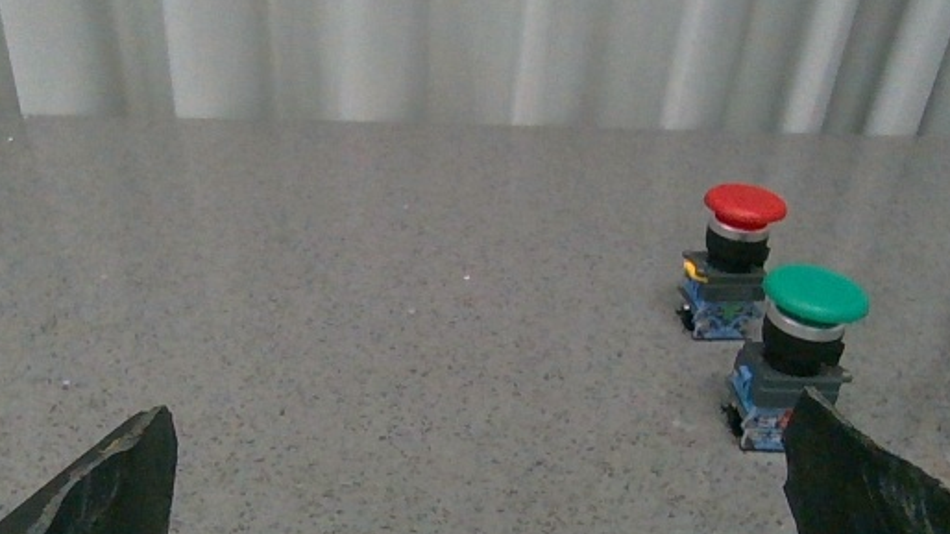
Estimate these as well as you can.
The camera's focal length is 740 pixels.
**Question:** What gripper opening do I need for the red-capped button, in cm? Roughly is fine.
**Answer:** 4cm

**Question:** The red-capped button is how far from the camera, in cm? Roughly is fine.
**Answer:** 36cm

